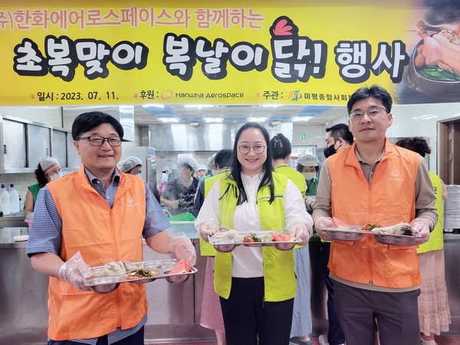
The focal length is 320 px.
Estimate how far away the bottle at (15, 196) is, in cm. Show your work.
Edge pixels: (12, 183), (15, 213)
Actual span ≈ 30.7 cm
Apparent span = √((15 - 12)² + (213 - 183)²) = 30 px
Distance = focal length · actual span / apparent span = 320 · 30.7 / 30 = 327.5 cm
